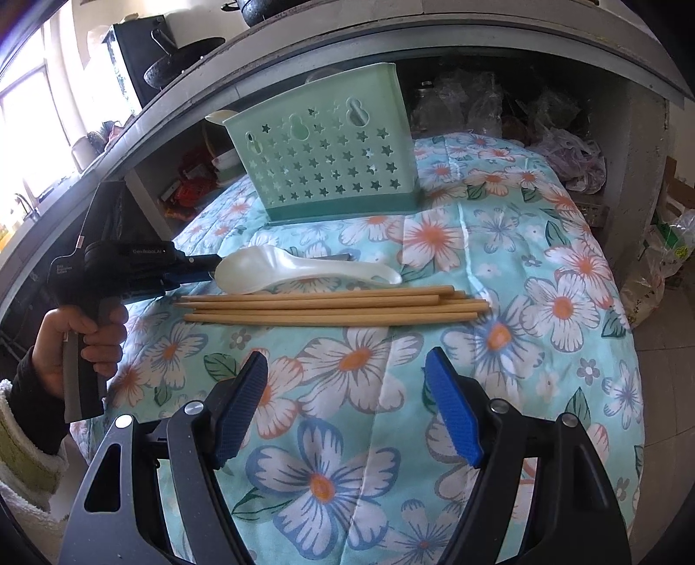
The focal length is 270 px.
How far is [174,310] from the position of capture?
9.22 inches

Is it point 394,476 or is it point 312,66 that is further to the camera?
point 312,66

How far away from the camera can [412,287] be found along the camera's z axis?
6.45 inches

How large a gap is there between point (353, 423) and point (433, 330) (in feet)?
0.232

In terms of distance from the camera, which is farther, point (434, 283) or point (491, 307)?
point (434, 283)

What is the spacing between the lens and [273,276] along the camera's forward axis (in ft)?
0.738

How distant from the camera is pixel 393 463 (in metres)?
0.104

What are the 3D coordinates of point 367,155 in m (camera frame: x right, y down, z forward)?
(0.020, -0.116, 0.216)

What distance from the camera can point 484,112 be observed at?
418 mm

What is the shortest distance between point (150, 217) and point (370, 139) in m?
0.976

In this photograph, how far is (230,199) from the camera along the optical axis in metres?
0.407

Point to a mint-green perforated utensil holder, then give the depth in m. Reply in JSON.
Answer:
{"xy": [330, 165], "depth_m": 0.233}

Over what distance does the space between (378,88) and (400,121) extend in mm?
36

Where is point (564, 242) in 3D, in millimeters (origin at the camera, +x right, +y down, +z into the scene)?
(190, -38, 171)

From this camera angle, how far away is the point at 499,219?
20.1cm

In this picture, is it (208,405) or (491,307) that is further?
(491,307)

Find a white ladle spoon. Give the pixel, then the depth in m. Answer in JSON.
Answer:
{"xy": [295, 272], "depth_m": 0.212}

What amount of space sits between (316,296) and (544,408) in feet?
0.526

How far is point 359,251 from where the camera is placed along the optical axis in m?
0.211
